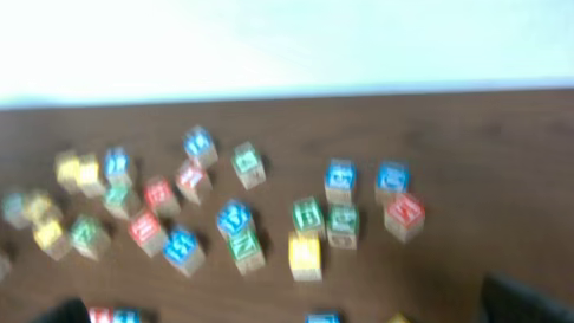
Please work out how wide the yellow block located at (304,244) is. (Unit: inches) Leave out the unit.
1.2
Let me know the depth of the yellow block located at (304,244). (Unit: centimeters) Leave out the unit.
39.1
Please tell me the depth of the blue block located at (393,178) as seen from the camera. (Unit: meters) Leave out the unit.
0.422
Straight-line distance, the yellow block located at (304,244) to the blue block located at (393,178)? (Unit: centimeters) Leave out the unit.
12.6
